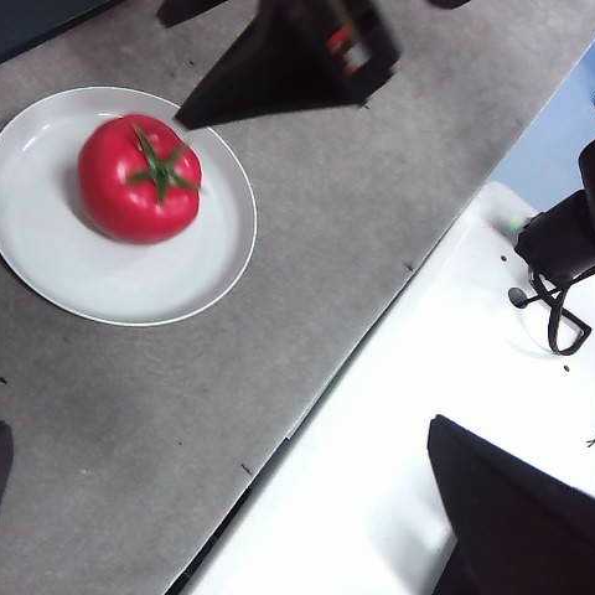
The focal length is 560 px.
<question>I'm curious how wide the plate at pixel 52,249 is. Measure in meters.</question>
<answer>Around 0.188 m.</answer>
